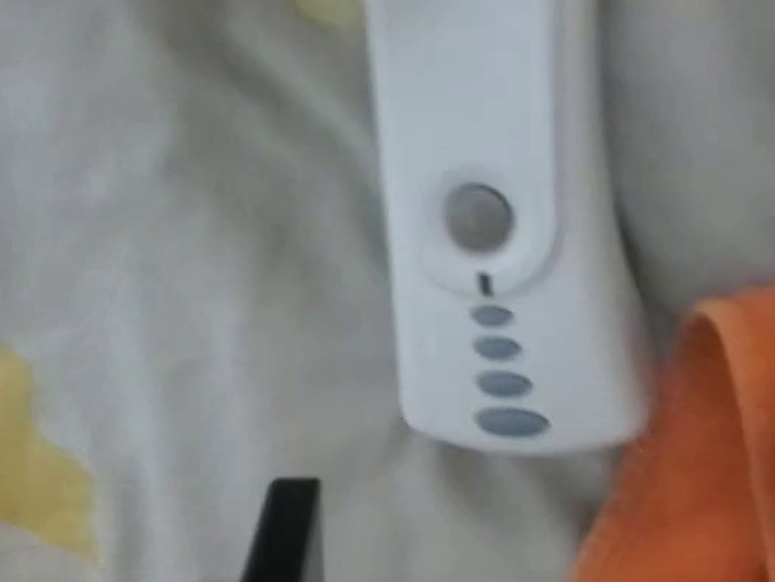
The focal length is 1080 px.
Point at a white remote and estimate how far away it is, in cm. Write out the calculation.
Location: (523, 346)
Endpoints: (382, 168), (603, 147)
Size in pixels = sqrt((603 - 382)**2 + (168 - 147)**2) = 222 px
Actual size ~ 4.8 cm
Depth = focal length * actual size / size in pixels = 1080 * 4.8 / 222 = 23.4 cm
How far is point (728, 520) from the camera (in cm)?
25.3
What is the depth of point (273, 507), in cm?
14.4
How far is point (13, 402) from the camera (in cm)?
29.4
